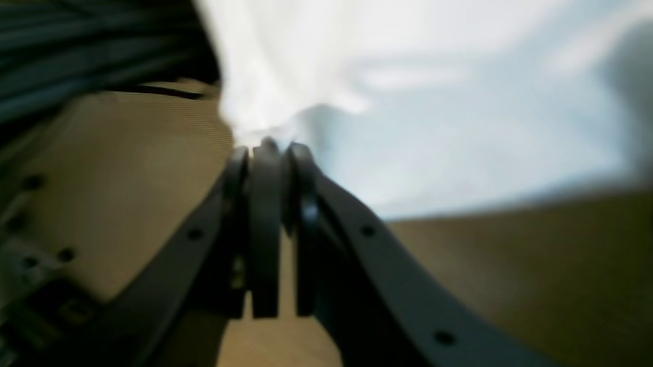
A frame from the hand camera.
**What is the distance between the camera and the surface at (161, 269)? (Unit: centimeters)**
6.9 cm, roughly.

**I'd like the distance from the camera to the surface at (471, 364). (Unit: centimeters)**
5.5 cm from the camera.

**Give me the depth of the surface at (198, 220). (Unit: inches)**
About 3.3 in from the camera.

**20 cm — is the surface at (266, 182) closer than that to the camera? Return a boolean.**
true

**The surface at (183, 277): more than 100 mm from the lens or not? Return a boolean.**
false

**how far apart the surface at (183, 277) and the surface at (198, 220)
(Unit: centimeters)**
It's about 1.8 cm.

